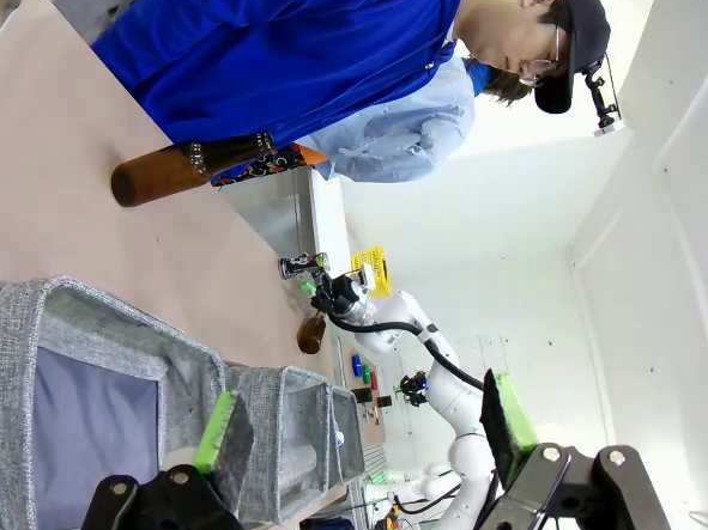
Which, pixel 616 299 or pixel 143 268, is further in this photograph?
pixel 616 299

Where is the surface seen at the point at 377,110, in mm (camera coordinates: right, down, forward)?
(75, -479, 1289)

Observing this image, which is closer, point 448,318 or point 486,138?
point 486,138

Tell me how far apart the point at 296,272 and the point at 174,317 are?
51.3 centimetres

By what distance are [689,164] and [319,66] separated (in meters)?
2.010

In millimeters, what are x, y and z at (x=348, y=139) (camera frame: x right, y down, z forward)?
(-18, -391, 1312)

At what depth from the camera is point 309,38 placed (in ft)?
1.765

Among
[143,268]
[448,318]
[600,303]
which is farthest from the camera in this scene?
[448,318]

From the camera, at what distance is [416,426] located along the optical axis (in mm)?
3553

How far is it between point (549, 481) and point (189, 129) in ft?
2.222

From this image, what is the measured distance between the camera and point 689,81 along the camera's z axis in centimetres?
141.9

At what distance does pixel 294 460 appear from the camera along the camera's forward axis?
0.698m

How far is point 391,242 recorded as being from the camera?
3.351 m

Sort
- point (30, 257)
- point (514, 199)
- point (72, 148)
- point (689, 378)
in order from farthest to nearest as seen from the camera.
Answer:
point (514, 199)
point (689, 378)
point (72, 148)
point (30, 257)

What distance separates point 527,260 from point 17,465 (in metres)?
4.033

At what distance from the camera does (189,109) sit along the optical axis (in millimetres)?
605

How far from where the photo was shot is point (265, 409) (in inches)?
20.28

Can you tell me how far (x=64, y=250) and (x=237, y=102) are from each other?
0.367m

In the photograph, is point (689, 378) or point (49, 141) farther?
point (689, 378)

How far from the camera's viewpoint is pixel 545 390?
11.173 feet

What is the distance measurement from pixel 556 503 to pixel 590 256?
3580mm

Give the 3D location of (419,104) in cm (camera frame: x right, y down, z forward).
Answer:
(20.0, -48.5, 124.2)

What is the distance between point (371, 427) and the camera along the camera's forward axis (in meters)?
2.467
